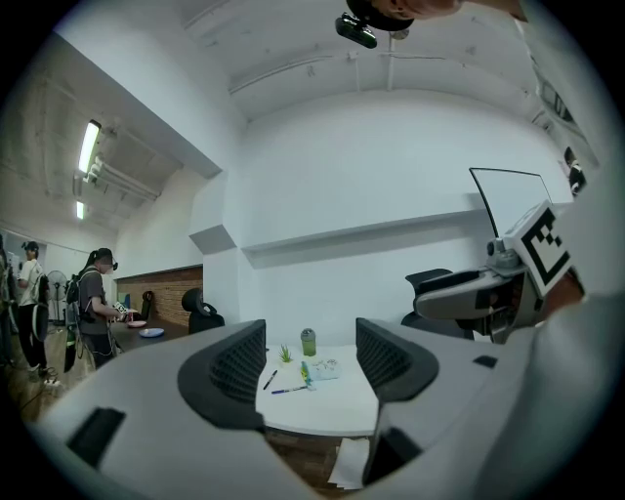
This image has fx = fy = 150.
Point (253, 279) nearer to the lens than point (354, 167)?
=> no
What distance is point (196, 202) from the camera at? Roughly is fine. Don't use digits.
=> forty-two inches
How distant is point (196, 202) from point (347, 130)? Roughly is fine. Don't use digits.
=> fifty-six inches
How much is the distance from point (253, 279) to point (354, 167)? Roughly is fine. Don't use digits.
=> forty-five inches
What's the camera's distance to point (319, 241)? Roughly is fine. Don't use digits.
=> forty-two inches
